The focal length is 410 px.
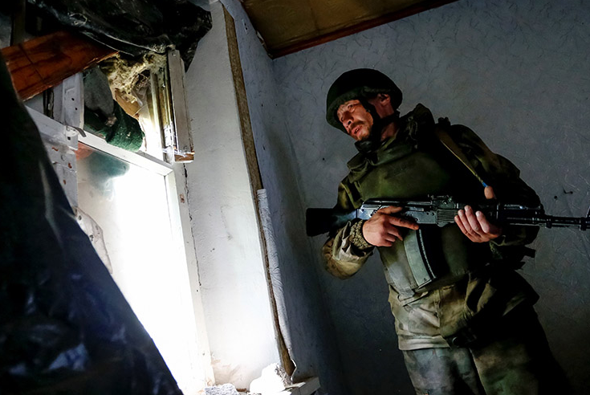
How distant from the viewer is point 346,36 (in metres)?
2.45

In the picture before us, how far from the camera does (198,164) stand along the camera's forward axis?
155 centimetres

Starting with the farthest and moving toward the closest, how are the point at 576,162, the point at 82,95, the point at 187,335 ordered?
the point at 576,162, the point at 187,335, the point at 82,95

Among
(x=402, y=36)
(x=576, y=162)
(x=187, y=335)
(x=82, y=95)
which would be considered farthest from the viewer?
(x=402, y=36)

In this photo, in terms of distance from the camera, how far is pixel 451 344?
4.09 feet

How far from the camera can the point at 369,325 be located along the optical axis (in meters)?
2.03

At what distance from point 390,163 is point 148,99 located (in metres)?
0.92

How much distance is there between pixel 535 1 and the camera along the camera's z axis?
222 centimetres

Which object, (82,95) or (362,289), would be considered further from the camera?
(362,289)

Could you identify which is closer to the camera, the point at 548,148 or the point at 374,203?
the point at 374,203

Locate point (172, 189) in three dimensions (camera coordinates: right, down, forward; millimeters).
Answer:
(-435, -26, 1485)

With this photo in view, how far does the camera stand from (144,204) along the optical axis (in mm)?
1352

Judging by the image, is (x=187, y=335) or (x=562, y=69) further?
(x=562, y=69)

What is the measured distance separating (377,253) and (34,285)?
181 cm

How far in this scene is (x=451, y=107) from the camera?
218cm

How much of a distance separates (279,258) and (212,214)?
29 centimetres

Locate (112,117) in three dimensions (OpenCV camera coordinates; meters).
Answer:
(-0.51, -0.22, 1.18)

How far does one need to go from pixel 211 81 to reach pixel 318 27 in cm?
103

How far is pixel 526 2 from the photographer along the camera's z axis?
2.24 meters

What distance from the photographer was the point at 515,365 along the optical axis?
1.20 metres

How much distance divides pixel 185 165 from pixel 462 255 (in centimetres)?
104

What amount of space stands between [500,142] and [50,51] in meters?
1.95

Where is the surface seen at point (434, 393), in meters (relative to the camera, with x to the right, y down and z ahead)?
(0.47, 0.66, 1.34)
